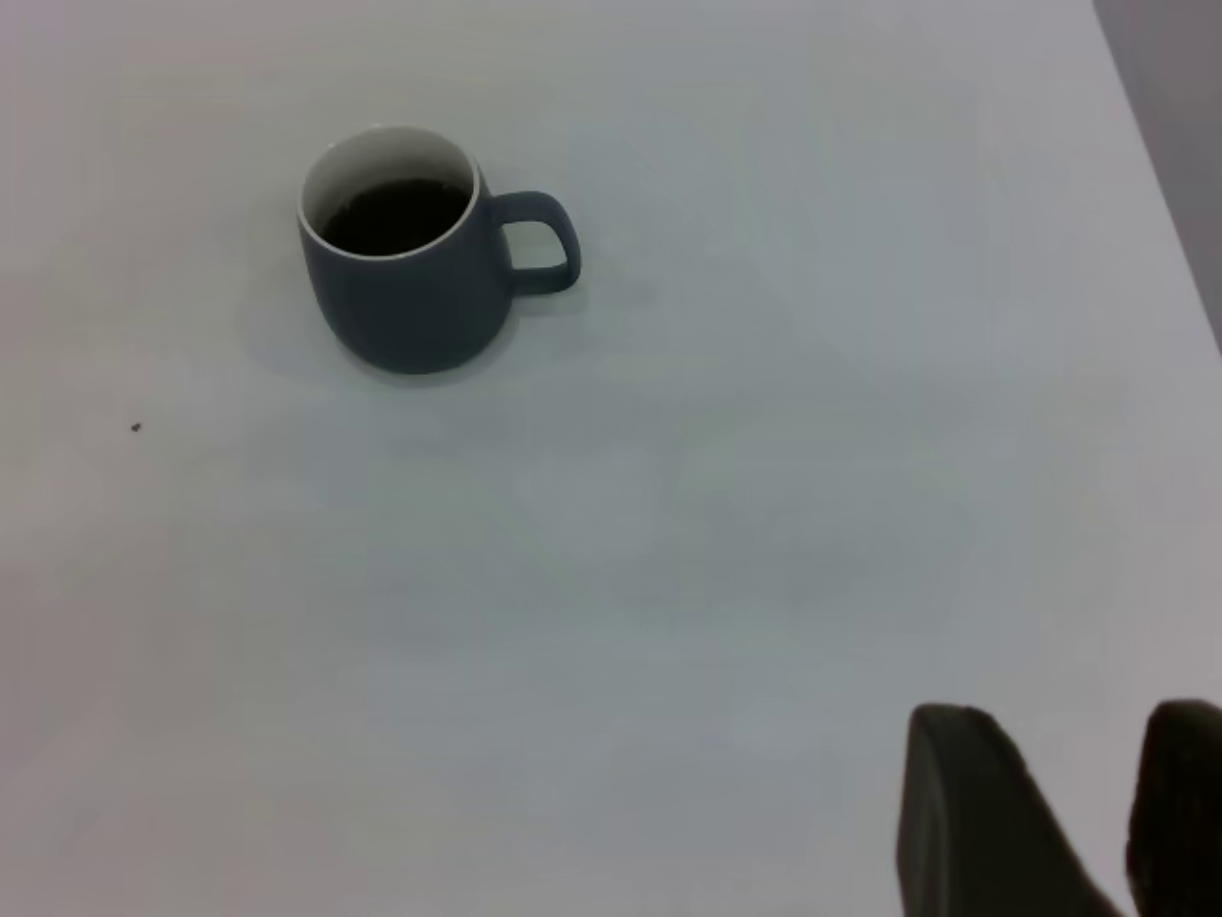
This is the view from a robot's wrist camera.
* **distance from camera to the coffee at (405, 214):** 57 cm
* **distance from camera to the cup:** 53 cm
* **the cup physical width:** 10 cm
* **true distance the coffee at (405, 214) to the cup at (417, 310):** 7 cm
